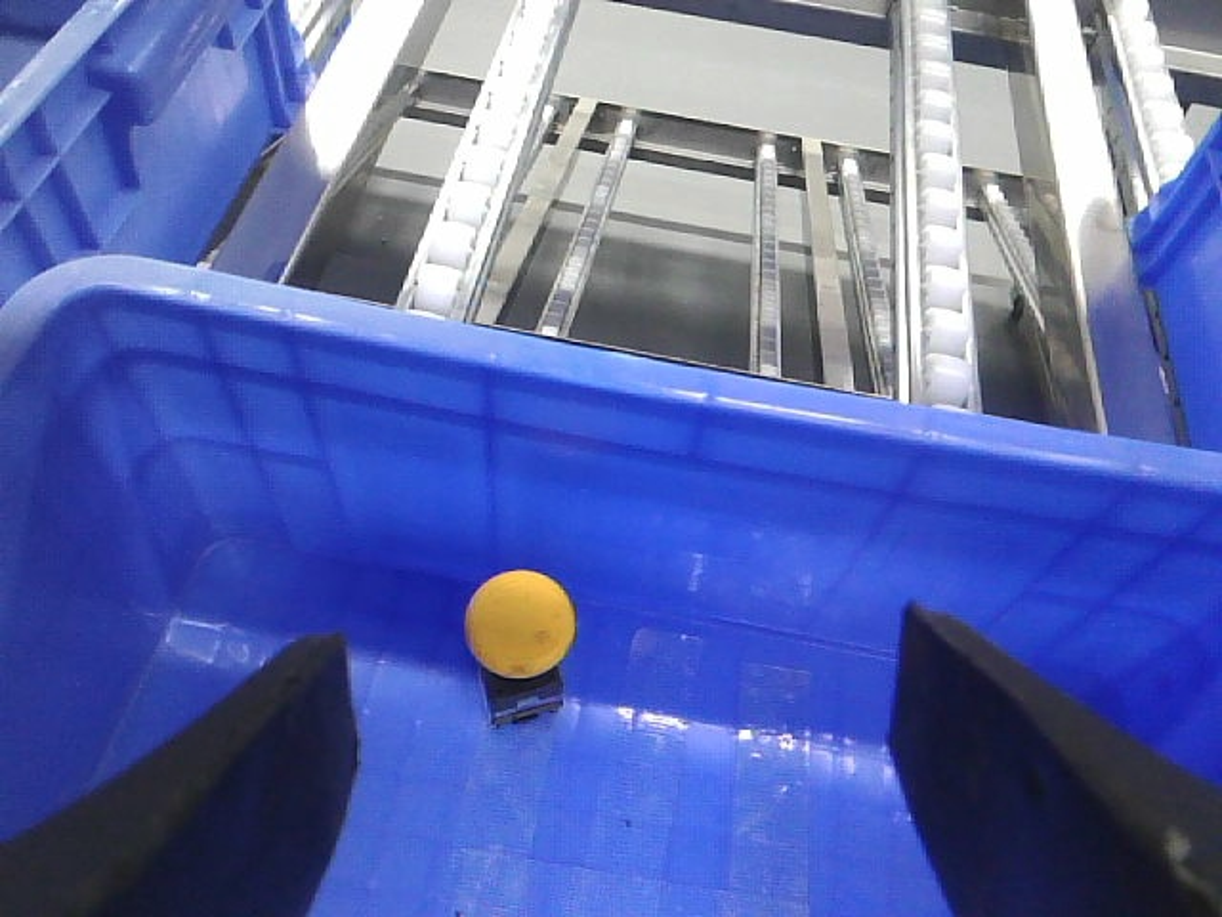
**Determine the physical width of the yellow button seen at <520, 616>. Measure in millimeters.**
38 mm

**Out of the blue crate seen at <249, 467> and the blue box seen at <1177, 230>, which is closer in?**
the blue crate

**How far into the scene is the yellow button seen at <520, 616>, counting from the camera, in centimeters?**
33.2 cm

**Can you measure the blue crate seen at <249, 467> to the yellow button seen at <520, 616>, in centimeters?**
12.5 cm

